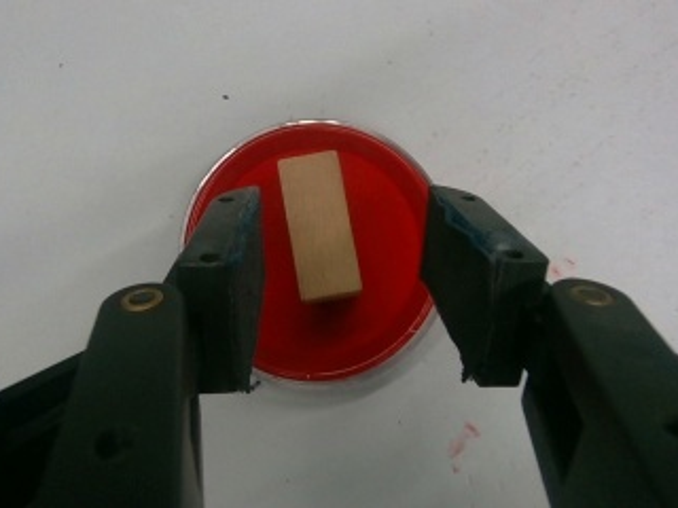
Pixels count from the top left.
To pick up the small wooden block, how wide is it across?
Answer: Somewhere near 1.6 cm.
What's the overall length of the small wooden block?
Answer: I'd say 4.0 cm.
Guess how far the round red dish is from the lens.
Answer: Roughly 13.5 cm from the viewpoint.
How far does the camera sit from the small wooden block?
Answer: Maybe 12.2 cm.
